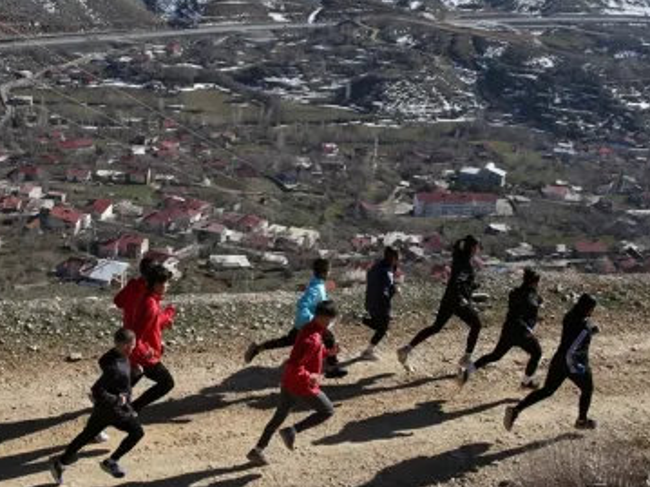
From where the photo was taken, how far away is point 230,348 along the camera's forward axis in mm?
9587

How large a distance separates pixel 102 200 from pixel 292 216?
26.0ft

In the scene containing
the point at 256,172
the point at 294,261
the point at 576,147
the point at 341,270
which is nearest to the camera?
the point at 341,270

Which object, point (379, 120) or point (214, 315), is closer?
point (214, 315)

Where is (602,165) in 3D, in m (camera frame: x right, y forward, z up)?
(16.81, 59.46, 4.81)

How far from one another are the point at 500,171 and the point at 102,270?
106 feet

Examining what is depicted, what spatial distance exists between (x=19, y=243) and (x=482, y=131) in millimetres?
43363

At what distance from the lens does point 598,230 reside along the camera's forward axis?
42.4 metres

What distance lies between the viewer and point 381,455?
7812 millimetres

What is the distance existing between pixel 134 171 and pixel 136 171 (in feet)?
0.31

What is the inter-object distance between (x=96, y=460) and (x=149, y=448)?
1.58 ft

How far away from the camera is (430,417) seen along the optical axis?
8606 mm

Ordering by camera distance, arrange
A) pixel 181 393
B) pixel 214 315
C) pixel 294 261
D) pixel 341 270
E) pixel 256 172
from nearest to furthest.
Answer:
pixel 181 393 → pixel 214 315 → pixel 341 270 → pixel 294 261 → pixel 256 172

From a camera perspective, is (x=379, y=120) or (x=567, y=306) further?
(x=379, y=120)

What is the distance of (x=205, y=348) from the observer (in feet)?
31.2

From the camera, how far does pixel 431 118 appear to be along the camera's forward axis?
71.3 m

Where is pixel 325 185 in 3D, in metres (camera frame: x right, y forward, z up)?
(-0.04, 46.09, 2.85)

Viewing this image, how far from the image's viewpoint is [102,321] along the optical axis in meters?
9.73

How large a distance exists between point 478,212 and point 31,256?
22.1m

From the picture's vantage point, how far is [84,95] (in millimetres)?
62289

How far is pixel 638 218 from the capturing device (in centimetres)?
4612

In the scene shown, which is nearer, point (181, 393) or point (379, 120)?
point (181, 393)

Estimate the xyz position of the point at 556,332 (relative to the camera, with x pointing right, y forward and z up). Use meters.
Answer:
(2.61, 11.03, -1.00)
